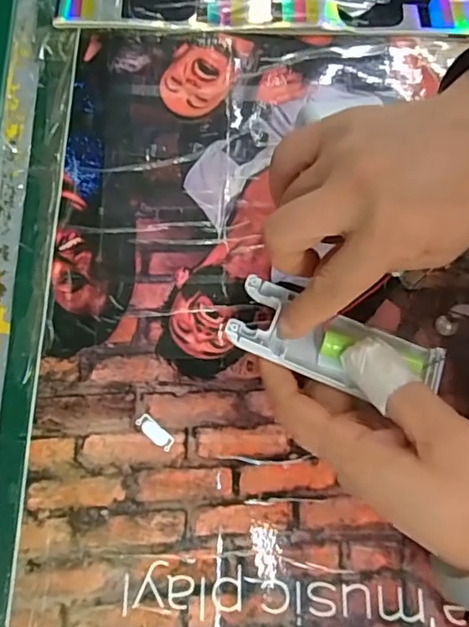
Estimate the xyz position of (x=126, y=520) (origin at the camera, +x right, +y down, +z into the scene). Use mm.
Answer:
(-58, 107, 299)

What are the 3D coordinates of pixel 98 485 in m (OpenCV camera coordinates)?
(-0.074, 0.090, 0.301)

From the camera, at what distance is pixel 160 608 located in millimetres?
291

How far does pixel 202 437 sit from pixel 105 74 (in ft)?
0.803

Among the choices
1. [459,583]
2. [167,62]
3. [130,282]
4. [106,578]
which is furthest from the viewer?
[167,62]

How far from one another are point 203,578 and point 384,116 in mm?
243

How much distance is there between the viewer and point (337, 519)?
0.309 meters

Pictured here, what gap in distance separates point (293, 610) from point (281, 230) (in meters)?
0.190

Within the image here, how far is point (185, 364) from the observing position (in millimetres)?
320

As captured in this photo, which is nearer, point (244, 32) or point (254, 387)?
point (254, 387)

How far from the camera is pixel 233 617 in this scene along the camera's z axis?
0.294 m

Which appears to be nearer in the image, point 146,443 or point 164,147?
point 146,443

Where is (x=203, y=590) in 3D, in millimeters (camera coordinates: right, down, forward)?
(-18, 138, 295)

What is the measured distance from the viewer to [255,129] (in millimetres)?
359

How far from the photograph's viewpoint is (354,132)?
25.0 cm

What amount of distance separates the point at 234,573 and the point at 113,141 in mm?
260

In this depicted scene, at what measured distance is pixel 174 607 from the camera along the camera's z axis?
292mm

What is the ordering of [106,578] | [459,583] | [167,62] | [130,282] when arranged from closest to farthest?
[459,583] → [106,578] → [130,282] → [167,62]

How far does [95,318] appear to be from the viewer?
320mm

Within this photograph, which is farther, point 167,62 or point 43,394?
point 167,62

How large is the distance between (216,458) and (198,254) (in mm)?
118

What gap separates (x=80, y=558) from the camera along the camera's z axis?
0.957 ft

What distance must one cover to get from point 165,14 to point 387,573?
1.216 ft
